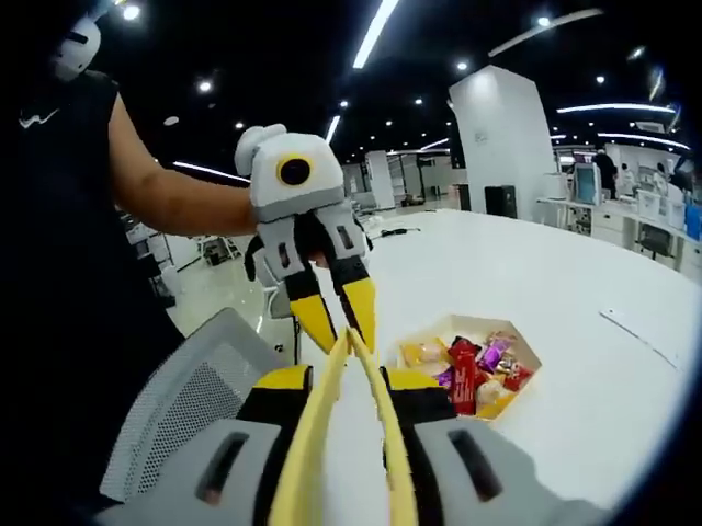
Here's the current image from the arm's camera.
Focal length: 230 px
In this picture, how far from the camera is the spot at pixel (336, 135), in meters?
Approximately 4.912 m
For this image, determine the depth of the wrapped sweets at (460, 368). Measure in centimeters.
Approximately 25.1 cm
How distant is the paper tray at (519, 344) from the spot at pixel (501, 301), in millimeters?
Approximately 175 mm
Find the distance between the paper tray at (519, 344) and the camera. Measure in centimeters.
Approximately 26.1 cm
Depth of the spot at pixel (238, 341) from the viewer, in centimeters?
Approximately 29.5 cm
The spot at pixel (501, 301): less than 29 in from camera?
Yes
